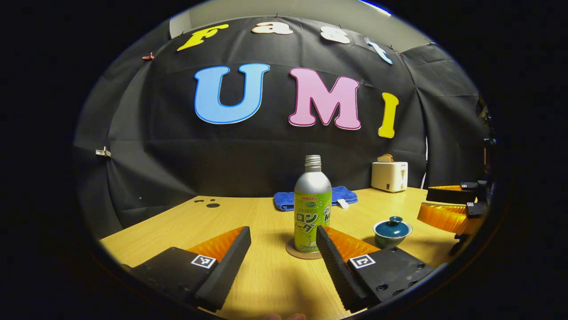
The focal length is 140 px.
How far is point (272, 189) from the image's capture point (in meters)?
0.590

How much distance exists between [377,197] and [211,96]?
2.883 feet

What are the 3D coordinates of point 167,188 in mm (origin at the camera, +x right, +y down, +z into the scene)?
(-545, 139, 489)

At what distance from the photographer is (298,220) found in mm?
217

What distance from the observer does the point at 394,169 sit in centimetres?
55.0

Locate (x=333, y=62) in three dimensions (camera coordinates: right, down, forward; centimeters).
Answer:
(25.7, -58.6, 53.1)

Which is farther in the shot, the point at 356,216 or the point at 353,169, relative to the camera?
the point at 353,169

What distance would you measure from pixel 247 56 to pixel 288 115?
0.392 meters

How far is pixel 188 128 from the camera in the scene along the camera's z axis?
49.4 centimetres

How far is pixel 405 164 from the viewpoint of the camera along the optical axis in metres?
0.547

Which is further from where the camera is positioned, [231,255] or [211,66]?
[211,66]

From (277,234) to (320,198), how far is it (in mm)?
165

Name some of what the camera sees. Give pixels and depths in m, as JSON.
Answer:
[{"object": "bottle", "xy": [312, 204], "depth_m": 0.205}]

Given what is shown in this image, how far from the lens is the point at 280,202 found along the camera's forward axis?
45.6 centimetres

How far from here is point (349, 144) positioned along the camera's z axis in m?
0.618

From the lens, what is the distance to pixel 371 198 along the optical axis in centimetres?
52.1

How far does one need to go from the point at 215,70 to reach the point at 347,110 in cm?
65.1

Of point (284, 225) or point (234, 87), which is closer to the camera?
point (284, 225)
